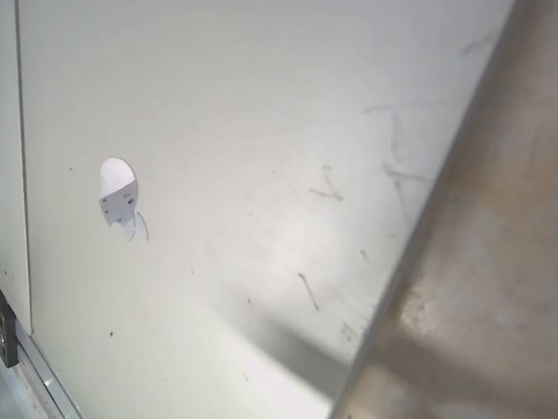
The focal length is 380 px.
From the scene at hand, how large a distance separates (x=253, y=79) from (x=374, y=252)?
0.157 feet

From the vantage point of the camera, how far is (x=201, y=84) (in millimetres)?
107

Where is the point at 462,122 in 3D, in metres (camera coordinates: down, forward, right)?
(-0.014, 0.076, 0.031)

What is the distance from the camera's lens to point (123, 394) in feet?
0.58

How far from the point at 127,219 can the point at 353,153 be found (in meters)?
0.10

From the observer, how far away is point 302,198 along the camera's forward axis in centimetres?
9.6

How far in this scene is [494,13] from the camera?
0.231ft

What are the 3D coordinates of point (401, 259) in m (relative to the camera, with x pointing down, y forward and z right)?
(0.010, 0.088, 0.025)

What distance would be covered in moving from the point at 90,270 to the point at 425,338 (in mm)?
149

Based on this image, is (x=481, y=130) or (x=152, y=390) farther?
(x=152, y=390)

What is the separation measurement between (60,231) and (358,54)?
0.577ft

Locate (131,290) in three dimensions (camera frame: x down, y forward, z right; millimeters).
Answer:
(32, 153, -63)

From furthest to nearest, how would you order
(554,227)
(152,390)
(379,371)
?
(152,390)
(379,371)
(554,227)

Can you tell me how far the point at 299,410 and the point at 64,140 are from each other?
0.479ft

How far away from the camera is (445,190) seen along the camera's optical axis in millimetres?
84

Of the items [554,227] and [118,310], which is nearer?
[554,227]

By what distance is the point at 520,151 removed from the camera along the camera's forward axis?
77 millimetres

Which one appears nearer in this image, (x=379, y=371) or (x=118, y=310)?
(x=379, y=371)

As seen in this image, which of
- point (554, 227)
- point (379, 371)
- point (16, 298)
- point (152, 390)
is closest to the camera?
point (554, 227)

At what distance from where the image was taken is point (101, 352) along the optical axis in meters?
0.18

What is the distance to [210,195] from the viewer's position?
113mm

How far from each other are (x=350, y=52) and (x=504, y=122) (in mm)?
30

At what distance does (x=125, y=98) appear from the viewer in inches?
5.14
